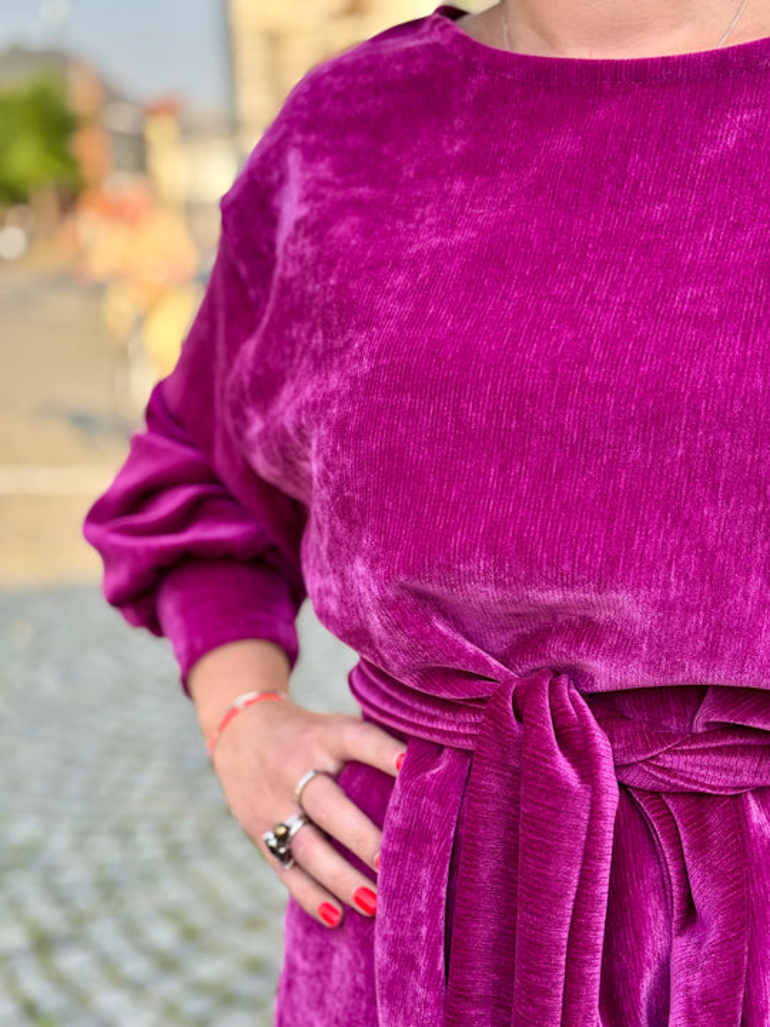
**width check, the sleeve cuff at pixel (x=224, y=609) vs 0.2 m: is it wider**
No

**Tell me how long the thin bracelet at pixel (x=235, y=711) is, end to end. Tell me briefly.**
About 0.06 m.

